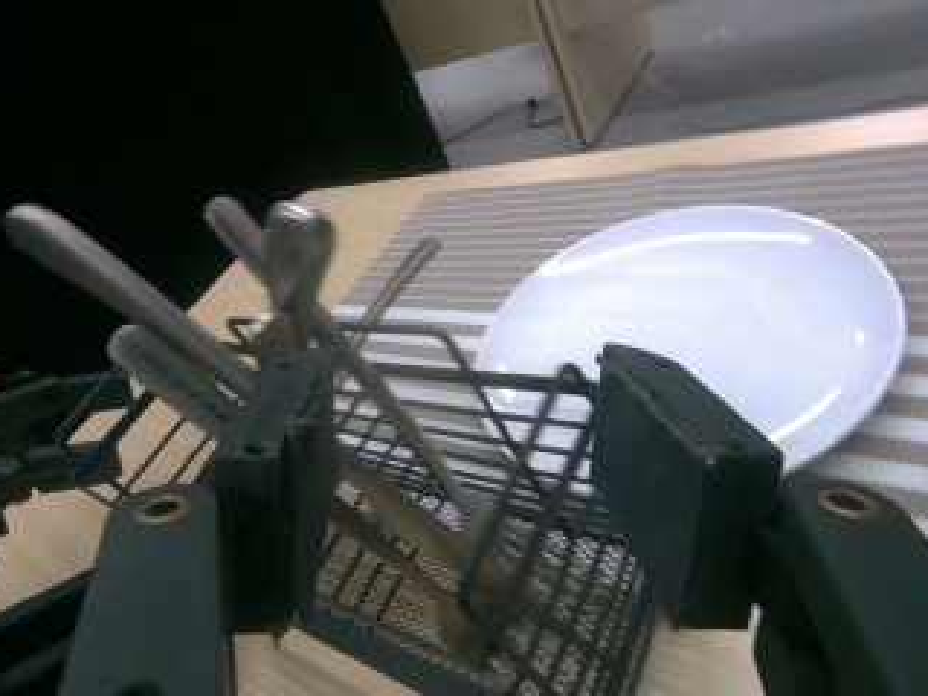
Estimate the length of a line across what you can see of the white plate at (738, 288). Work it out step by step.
Actual size ≈ 19.4 cm
Edges: (548, 261), (895, 376)
Apparent size = √((895 − 548)² + (376 − 261)²) = 366 px
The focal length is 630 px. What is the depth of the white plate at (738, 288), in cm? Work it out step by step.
Depth = focal length × actual size ÷ apparent size = 630 × 19.4 ÷ 366 = 33.4 cm
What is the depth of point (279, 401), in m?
0.085
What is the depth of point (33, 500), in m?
0.522
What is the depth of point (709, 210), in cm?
36.1
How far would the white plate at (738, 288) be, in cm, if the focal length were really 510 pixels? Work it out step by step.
Depth = focal length × actual size ÷ apparent size = 510 × 19.4 ÷ 366 = 27.0 cm
